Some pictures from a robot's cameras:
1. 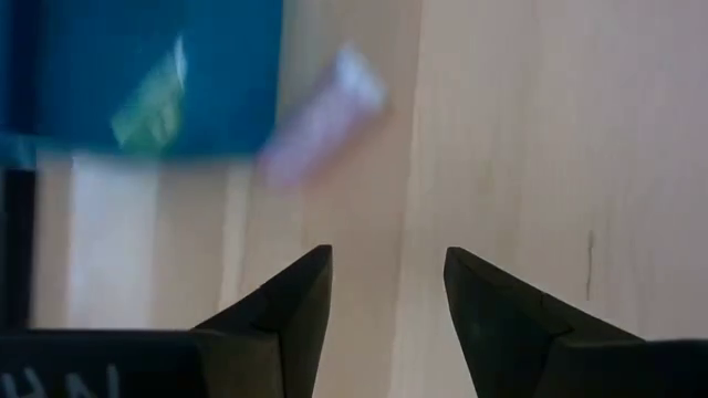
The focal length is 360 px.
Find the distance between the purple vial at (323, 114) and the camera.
about 0.147 m
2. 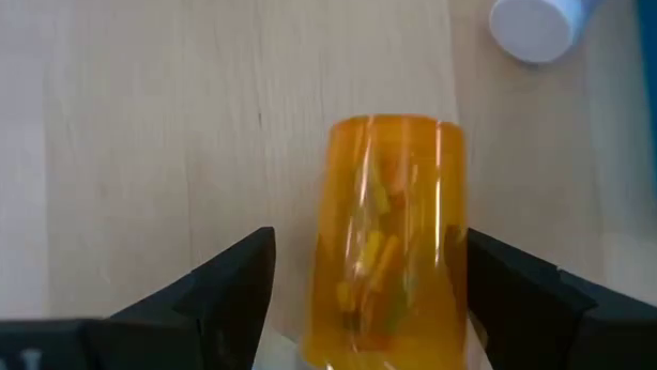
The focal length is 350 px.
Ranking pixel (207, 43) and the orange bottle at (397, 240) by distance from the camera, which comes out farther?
pixel (207, 43)
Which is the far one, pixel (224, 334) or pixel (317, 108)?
pixel (317, 108)
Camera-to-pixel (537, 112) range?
about 0.121 m
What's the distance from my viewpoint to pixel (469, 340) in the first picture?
about 0.088 m
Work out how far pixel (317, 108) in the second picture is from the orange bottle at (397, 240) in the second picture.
about 0.057 m
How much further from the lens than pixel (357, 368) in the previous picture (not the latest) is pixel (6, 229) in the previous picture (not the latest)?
about 0.054 m
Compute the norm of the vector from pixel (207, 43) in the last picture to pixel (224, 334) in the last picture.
about 0.099 m
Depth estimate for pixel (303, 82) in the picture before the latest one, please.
about 0.175 m
